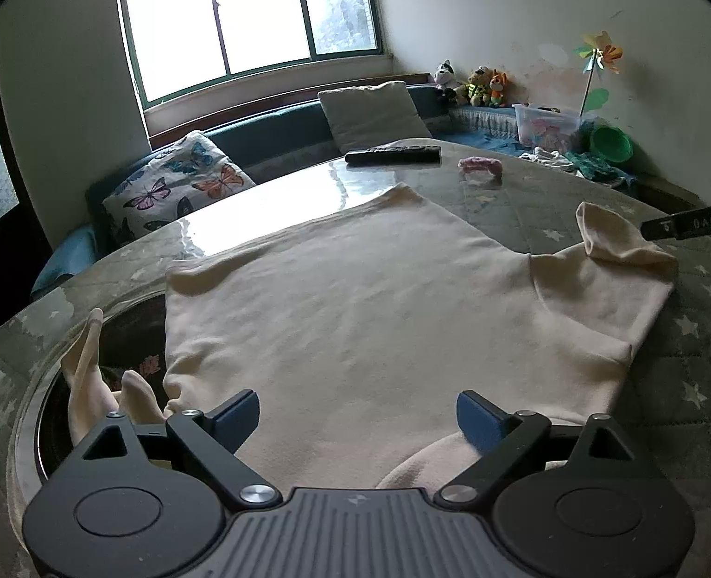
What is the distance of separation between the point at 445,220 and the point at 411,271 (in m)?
0.09

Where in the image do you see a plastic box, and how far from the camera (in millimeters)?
(547, 125), 1444 millimeters

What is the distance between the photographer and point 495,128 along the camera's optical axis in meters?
1.82

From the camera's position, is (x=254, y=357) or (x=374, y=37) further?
(x=374, y=37)

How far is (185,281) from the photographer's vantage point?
0.31m

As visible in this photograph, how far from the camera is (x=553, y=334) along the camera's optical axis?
0.592 feet

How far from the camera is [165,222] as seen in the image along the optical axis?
123.8 cm

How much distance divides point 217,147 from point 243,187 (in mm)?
361

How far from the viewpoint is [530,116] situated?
1.51 meters

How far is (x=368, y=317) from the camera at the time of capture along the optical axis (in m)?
0.23

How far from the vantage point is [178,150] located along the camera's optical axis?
1384 millimetres

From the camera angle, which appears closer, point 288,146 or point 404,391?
point 404,391

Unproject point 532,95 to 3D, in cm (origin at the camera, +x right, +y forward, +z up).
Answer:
(107.0, 166.7, 120.4)

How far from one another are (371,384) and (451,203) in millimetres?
264

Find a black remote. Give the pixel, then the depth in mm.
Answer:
[394, 155], 550 mm

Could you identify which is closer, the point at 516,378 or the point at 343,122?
the point at 516,378

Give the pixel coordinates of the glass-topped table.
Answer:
[273,199]

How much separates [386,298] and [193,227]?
0.35 m

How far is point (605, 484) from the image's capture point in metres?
0.05

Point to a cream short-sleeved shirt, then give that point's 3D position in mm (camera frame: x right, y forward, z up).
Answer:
(380, 310), at (17, 232, -14)

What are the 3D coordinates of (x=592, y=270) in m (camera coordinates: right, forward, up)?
(0.189, 0.228, 0.018)

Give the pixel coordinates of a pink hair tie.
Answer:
[482,166]
